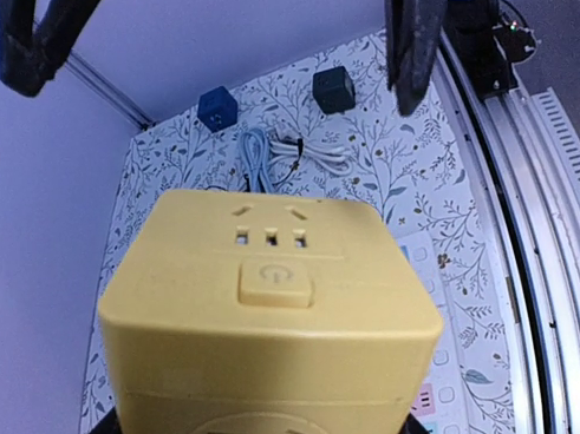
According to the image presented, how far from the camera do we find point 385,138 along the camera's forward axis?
1.960ft

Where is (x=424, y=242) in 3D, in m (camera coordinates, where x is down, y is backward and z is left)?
(0.032, -0.499, -0.173)

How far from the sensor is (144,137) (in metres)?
0.923

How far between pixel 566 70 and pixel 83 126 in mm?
947

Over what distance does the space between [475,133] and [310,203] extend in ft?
1.693

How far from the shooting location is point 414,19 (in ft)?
0.245

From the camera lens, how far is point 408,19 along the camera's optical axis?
77mm

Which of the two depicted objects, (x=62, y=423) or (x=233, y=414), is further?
(x=62, y=423)

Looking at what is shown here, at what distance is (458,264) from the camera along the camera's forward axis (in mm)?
465

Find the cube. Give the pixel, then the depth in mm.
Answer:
(269, 329), 61 mm

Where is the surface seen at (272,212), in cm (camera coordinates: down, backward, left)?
(-0.1, -9.9, 0.4)

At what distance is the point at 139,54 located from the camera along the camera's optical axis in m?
0.817

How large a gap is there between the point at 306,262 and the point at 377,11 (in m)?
0.799

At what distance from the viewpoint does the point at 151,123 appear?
0.994 metres

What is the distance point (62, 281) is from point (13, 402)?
0.826ft

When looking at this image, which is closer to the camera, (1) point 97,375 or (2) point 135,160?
(1) point 97,375

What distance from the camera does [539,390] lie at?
0.364 metres

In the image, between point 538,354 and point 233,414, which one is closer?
point 233,414
